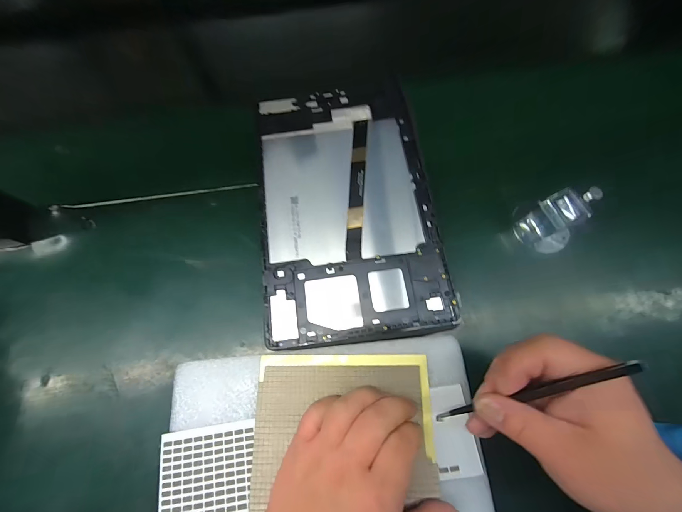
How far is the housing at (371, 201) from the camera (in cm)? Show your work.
Edge pixels: (359, 86), (359, 343)
Real size ≈ 22.9 cm
Size in pixels = 343 - 86 = 257 px
Focal length ≈ 290 px
Depth = focal length * real size / size in pixels = 290 * 22.9 / 257 = 25.8 cm
